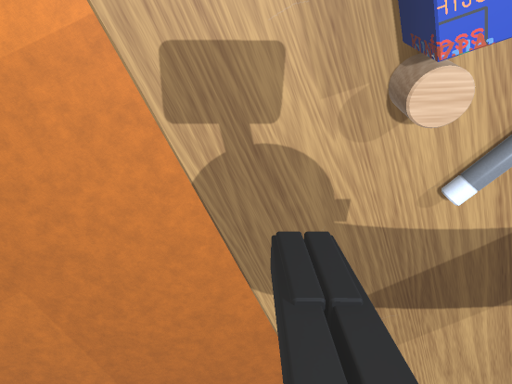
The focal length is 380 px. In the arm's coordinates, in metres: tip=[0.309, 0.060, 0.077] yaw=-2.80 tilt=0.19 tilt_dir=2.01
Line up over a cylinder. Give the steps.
Cylinder: at (431, 90)
Going straight down, the gripper lands at: (261, 102)
Offset right in the picture ≈ 0.073 m
Offset up in the picture ≈ 0.015 m
Picture right, in the arm's axes = (cos(yaw), sin(yaw)) = (cos(-2.80), sin(-2.80)) = (-0.942, -0.335)
Picture up, in the arm's axes = (-sin(yaw), cos(yaw)) = (0.335, -0.942)
Move = offset right × picture right + offset up × picture up = 0.073 × (-0.942, -0.335) + 0.015 × (0.335, -0.942) = (-0.064, -0.039) m
New position = tip + move = (0.309, 0.060) + (-0.064, -0.039) = (0.245, 0.021) m
Distance to move = √((-0.064)² + (-0.039)²) = 0.075 m
Lined up to begin with (within 0.02 m)? 0.075 ≥ 0.02, so no
